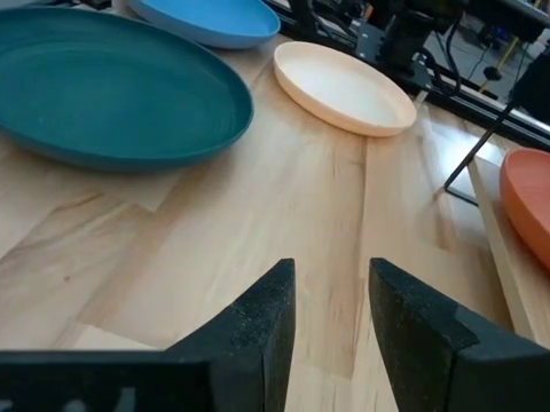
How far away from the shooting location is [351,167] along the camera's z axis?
34.5 cm

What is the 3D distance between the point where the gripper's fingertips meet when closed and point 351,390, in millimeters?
115

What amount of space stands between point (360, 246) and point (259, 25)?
0.336 meters

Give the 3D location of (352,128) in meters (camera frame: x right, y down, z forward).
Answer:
(0.082, -0.082, 0.389)

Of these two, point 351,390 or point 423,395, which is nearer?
point 423,395

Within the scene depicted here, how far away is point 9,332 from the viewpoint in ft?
0.535

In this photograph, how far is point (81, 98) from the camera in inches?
10.92

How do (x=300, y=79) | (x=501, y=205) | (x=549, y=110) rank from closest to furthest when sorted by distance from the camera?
(x=501, y=205) < (x=300, y=79) < (x=549, y=110)

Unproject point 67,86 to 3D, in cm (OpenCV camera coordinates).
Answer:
(-15.1, -8.7, 28.1)

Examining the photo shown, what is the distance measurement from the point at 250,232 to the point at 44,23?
23.0 cm

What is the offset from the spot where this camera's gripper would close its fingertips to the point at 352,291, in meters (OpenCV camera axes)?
(0.032, 0.036, 0.130)

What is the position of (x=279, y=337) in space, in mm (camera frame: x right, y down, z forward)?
(1, 27, 75)

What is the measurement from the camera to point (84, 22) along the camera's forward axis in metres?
0.315

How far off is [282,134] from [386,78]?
226 millimetres

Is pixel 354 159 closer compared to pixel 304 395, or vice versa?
pixel 304 395

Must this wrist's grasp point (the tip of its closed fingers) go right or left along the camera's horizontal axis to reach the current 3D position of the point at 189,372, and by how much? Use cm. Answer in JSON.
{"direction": "left", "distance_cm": 2.7}

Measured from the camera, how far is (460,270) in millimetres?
289

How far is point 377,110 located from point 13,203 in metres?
0.383

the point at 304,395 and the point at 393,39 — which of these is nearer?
the point at 304,395

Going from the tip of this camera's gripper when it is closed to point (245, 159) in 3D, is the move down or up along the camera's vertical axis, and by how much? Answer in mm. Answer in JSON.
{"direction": "up", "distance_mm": 57}

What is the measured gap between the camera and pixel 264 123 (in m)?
0.349

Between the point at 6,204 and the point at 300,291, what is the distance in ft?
0.549

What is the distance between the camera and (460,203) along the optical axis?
0.366 meters

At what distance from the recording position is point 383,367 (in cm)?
20.6

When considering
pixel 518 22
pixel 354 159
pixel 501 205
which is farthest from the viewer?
pixel 518 22

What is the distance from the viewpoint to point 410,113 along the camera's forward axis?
1.466ft

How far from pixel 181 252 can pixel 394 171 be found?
0.237 m
